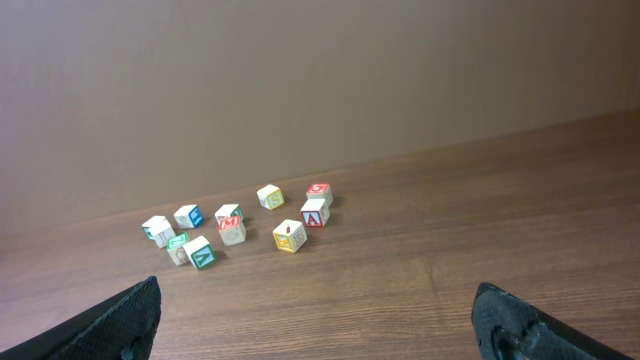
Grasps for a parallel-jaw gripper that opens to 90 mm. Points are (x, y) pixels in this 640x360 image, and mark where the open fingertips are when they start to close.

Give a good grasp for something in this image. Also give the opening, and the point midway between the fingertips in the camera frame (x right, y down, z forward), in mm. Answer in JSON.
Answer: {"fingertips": [[186, 273], [218, 244]], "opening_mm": 62, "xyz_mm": [-160, 111, 455]}

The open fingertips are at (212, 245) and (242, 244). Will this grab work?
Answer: No

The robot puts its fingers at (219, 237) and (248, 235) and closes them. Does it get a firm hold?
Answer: Yes

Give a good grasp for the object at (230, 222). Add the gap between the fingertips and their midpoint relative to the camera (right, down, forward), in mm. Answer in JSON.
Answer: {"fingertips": [[217, 240], [252, 230]], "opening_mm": 55, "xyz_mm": [-124, 85, 491]}

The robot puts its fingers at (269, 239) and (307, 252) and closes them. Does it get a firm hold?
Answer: Yes

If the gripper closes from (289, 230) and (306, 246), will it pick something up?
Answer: Yes

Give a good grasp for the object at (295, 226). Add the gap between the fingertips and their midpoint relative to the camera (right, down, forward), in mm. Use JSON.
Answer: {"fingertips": [[271, 239], [308, 248]], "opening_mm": 66, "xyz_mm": [-37, 87, 436]}

